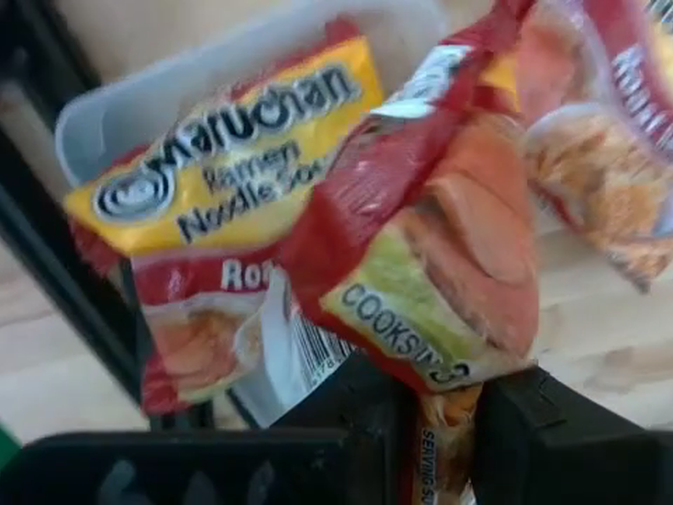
the red packet at pixel <417, 267> or pixel <103, 342> nearer to camera
Options: the red packet at pixel <417, 267> | pixel <103, 342>
the red packet at pixel <417, 267>
pixel <166, 354> or pixel <171, 152> nearer to camera
Options: pixel <171, 152> | pixel <166, 354>
pixel <171, 152>
pixel <492, 372> or pixel <599, 185> nearer to camera
Options: pixel <599, 185> | pixel <492, 372>
pixel <492, 372>
pixel <166, 321> or pixel <463, 124> nearer to camera
Options: pixel <463, 124> | pixel <166, 321>
pixel <463, 124>
